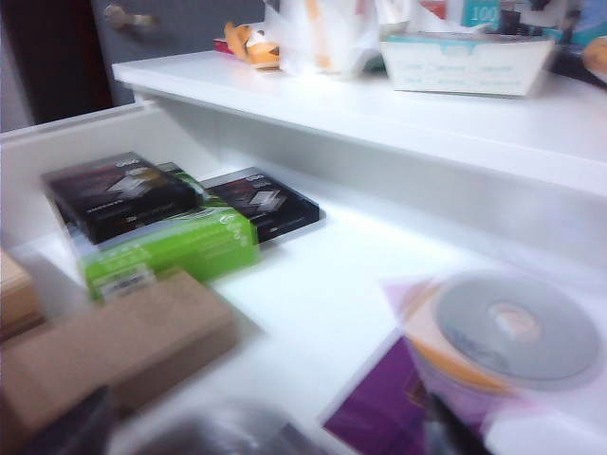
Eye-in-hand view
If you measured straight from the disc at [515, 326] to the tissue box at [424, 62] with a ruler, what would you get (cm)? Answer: 21.9
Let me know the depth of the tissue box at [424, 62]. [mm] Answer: 349
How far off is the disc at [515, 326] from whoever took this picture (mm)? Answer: 329
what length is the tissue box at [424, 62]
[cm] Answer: 12.0
